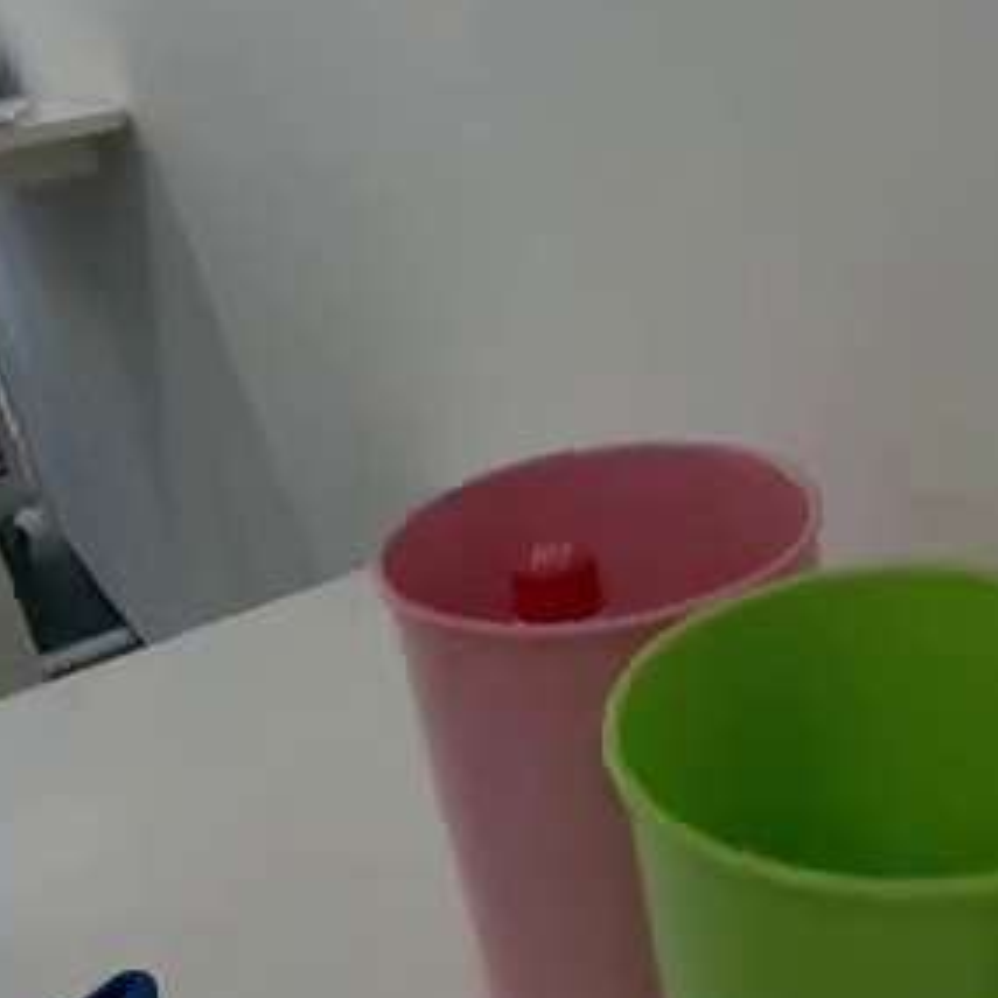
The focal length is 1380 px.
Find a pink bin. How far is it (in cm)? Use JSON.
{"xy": [544, 859], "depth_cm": 48.4}
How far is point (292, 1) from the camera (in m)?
1.027
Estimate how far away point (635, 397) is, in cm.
80.8
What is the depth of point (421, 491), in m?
1.141
